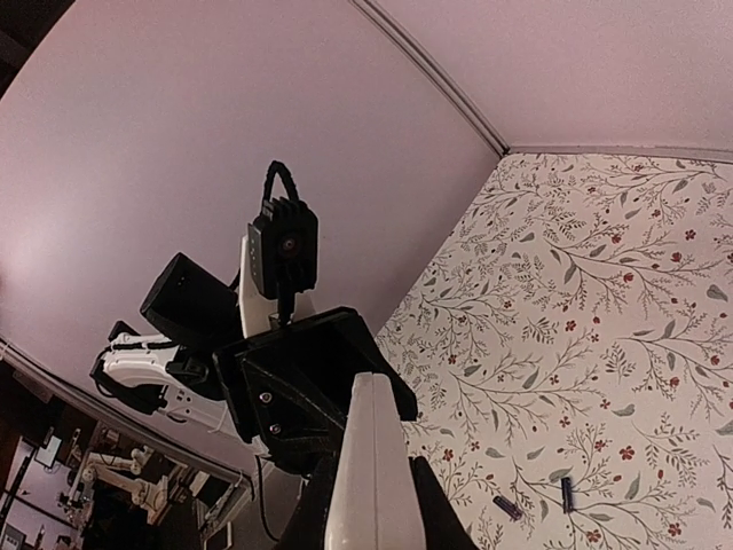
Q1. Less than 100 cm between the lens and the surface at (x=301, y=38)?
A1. yep

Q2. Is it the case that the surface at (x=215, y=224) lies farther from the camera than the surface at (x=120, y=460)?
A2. nope

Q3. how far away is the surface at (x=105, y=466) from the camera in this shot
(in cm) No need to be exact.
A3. The surface at (x=105, y=466) sits about 104 cm away.

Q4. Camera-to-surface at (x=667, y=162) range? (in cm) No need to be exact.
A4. Its depth is about 48 cm.

